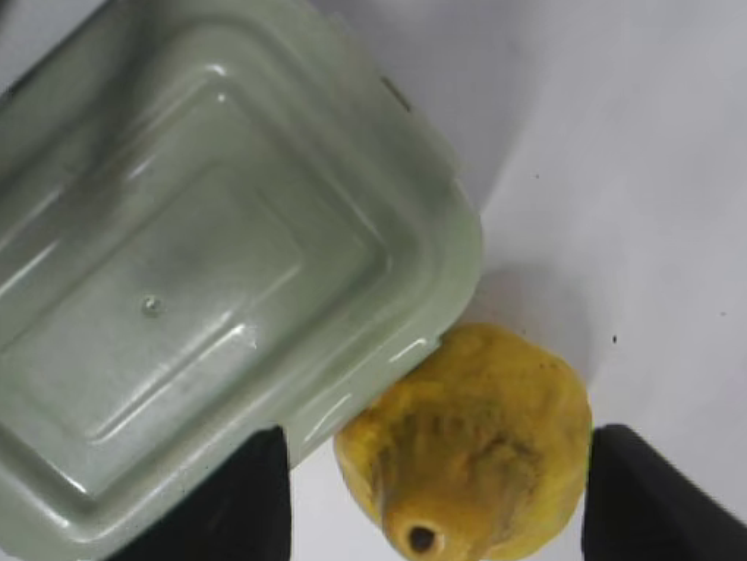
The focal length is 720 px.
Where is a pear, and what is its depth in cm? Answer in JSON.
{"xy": [472, 441], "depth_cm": 18.6}
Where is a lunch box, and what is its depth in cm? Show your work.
Location: (195, 280)
Edges: (7, 91), (309, 453)
Size in pixels = √((309 − 7)² + (453 − 91)²) = 471 px
True size ≈ 11.2 cm
Depth = focal length × true size / size in pixels = 720 × 11.2 / 471 = 17.1 cm
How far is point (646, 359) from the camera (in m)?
0.255
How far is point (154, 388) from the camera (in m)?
0.181
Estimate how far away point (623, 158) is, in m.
0.238
